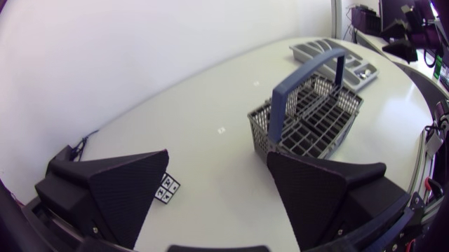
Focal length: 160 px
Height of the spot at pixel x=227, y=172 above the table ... 0.00 m
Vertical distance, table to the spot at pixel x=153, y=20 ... 0.31 m
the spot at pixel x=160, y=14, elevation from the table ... 0.32 m
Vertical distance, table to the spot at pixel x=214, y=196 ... 0.00 m
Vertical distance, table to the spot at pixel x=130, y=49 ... 0.24 m
